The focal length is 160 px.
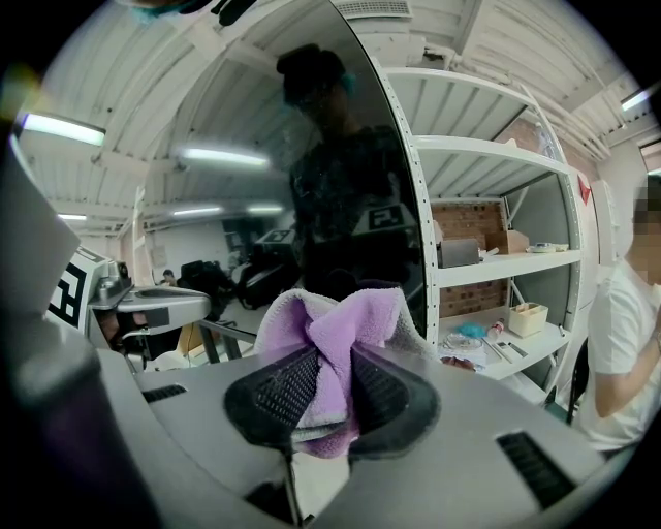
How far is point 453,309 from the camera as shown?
996 millimetres

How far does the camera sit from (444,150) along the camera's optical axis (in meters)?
0.373

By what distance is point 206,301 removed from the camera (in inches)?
5.43

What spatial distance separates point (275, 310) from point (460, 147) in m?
0.663

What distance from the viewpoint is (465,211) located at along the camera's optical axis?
0.937m

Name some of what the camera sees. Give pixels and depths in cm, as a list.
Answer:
- bunched purple cloth (337, 319): 9.0 cm

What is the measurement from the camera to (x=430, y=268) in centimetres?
39.2

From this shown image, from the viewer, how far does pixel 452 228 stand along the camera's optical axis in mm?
967

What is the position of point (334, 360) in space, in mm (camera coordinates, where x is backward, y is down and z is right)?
(-89, 60, 0)

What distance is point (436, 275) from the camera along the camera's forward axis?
38.8cm

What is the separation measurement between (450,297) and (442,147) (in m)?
1.031

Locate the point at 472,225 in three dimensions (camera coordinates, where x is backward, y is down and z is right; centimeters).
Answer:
(-93.4, -29.2, 104.5)

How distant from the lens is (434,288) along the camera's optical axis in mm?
391

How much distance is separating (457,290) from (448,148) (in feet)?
3.324

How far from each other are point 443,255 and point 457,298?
88.8 centimetres
